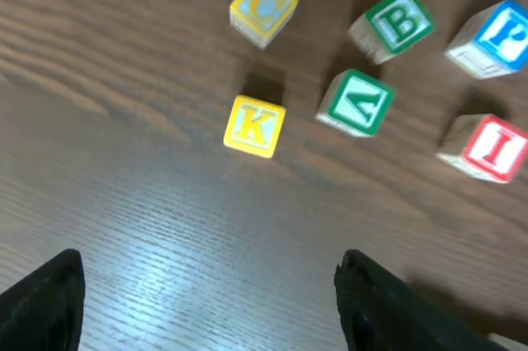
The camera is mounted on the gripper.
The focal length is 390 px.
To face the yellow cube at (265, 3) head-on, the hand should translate 3.4 cm right and 4.1 cm up.
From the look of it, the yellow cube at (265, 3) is 22.7 cm from the camera.
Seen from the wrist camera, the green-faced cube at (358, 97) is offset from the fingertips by 8.7 cm right.
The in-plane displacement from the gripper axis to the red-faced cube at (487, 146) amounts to 15.8 cm right and 3.0 cm down.
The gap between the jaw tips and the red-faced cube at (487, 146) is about 20.2 cm.
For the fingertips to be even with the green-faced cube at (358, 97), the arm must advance 14.0 cm.
